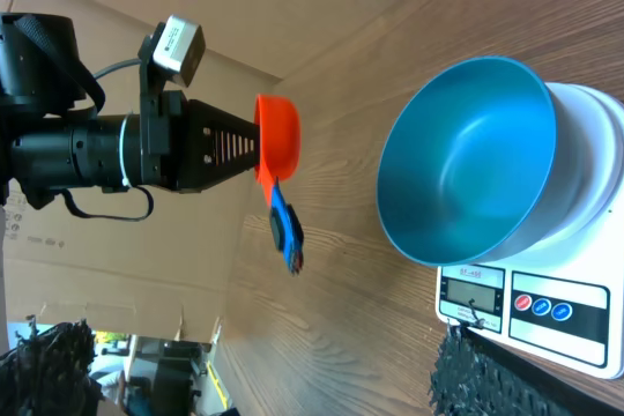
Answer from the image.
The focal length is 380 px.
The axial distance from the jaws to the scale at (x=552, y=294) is 15.8 centimetres.
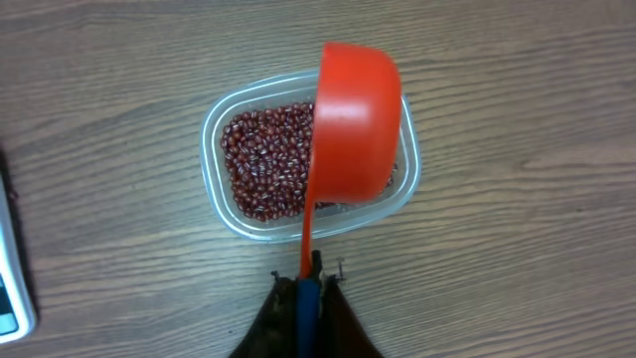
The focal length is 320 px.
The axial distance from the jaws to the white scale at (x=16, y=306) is 12.2 centimetres.
